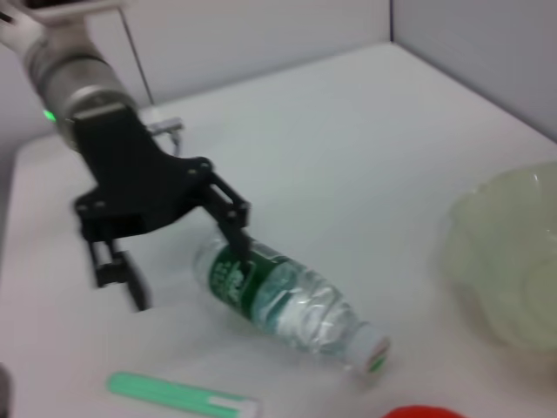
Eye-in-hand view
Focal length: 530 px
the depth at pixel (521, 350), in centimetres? approx. 38.7 centimetres
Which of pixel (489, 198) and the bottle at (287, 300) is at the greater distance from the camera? pixel (489, 198)
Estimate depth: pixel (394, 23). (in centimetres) approx. 85.8 centimetres
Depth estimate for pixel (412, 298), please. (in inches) approx. 17.3 inches
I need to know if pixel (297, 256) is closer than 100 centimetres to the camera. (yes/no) yes
